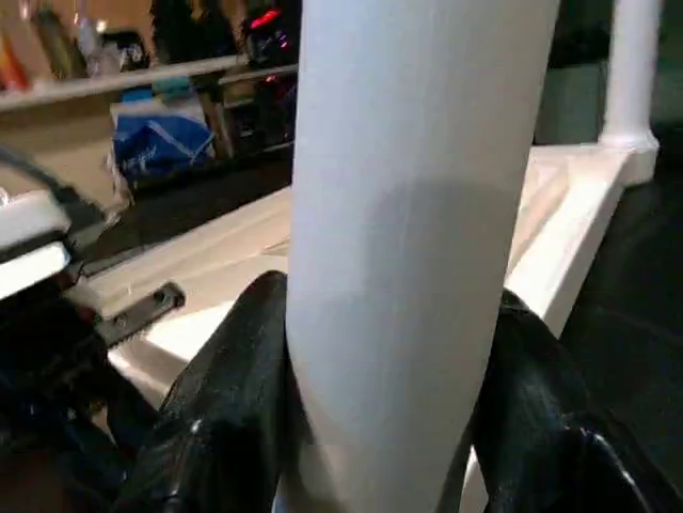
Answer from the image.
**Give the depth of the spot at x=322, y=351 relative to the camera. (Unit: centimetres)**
Around 7.1 cm.

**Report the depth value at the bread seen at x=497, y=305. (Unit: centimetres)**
I can't find the bread in this picture.

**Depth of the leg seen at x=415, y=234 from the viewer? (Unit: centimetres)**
Close to 6.1 cm.

